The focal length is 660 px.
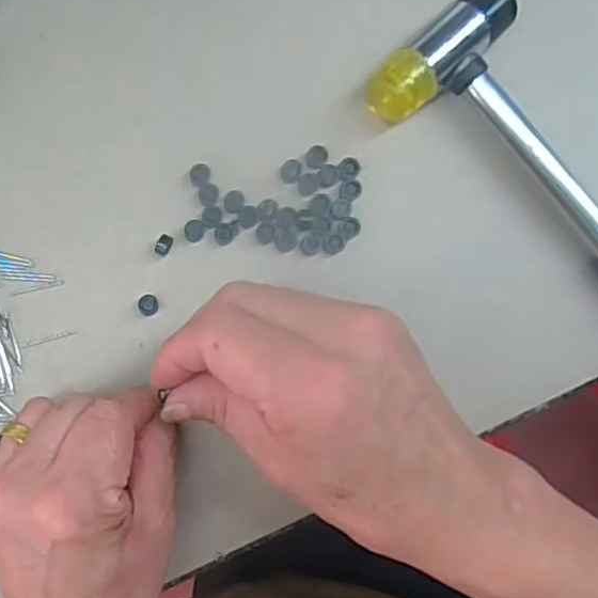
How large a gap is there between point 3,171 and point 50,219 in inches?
1.21

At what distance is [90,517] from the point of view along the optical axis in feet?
0.666

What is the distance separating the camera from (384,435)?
21.1 cm

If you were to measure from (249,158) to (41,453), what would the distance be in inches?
6.32

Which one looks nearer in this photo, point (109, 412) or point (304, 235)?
point (109, 412)

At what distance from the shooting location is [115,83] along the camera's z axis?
306 mm

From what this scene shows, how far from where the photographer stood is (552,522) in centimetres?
24.2

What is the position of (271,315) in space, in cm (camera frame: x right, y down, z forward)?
(-1.1, 0.7, 22.1)

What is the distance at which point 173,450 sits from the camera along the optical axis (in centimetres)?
25.6

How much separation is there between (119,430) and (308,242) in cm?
12.5

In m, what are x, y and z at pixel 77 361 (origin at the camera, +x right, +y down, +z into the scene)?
(-0.100, 0.028, 0.281)

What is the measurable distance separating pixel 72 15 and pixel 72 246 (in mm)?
106

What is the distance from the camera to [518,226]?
33.2 centimetres

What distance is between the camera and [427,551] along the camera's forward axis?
22.6 centimetres

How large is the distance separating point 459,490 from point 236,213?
0.149 meters

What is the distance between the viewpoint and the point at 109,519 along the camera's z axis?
21.1 centimetres

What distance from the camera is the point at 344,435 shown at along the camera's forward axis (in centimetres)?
20.4

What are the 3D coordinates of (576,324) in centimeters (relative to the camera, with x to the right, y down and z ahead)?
(11.7, 1.5, 32.9)

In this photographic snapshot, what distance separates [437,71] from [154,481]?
0.674 ft

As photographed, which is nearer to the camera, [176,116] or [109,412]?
[109,412]
